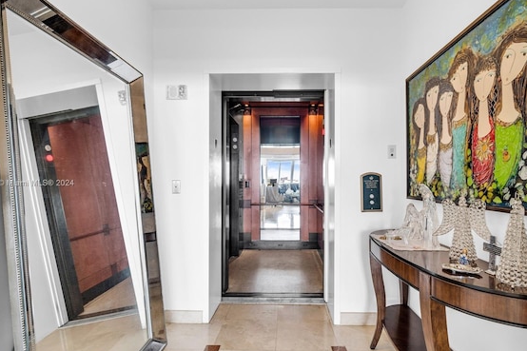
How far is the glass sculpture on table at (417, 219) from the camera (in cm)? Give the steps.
Opposite edges: (422, 183), (422, 249)
Real span ≈ 38.5 cm
Span in pixels = 249 − 183 = 66 px
Focal length ≈ 300 px
Depth = focal length × real span / span in pixels = 300 × 38.5 / 66 = 175.0 cm
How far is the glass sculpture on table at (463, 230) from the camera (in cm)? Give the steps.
Opposite edges: (462, 190), (461, 254)
Real span ≈ 30.8 cm
Span in pixels = √((462 − 461)² + (254 − 190)²) = 64 px
Depth = focal length × real span / span in pixels = 300 × 30.8 / 64 = 144.4 cm
